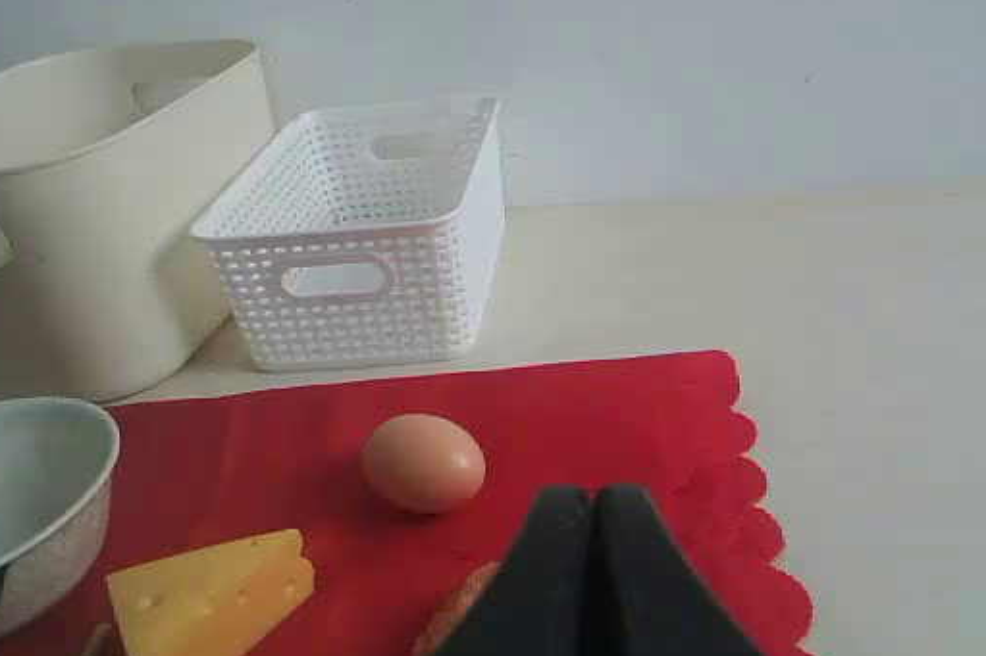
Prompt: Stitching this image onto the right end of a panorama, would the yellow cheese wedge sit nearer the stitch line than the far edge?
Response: Yes.

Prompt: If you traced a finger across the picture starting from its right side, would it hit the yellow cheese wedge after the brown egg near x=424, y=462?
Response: Yes.

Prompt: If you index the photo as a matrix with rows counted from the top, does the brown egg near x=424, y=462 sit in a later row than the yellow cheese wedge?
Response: No.

